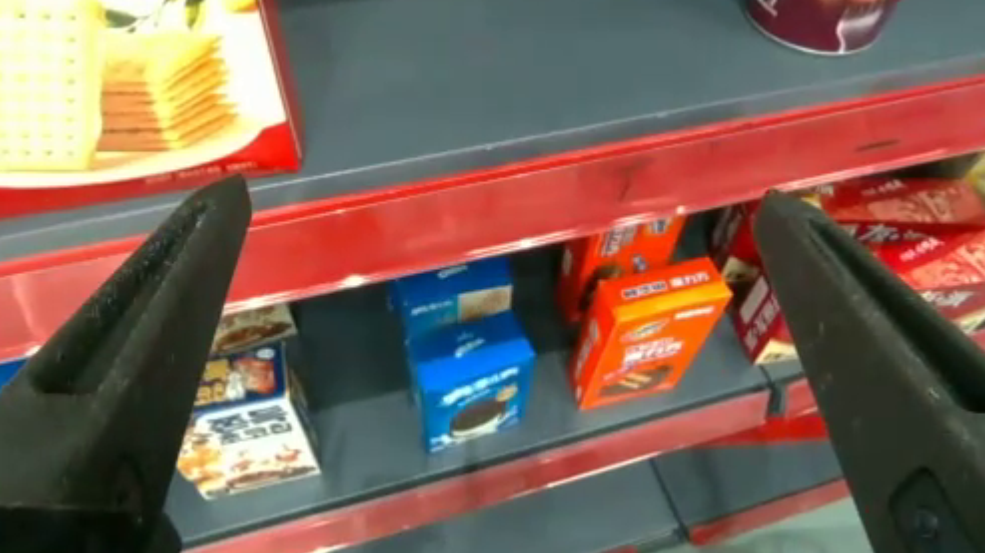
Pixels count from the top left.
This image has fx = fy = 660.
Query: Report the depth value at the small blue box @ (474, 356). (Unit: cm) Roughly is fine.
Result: That's 53 cm.
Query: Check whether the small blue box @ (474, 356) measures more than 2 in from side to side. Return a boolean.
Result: true
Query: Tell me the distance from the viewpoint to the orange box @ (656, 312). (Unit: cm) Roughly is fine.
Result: About 52 cm.
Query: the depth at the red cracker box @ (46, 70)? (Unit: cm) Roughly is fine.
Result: Close to 21 cm.
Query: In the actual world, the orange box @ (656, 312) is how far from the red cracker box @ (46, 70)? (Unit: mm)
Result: approx 441 mm
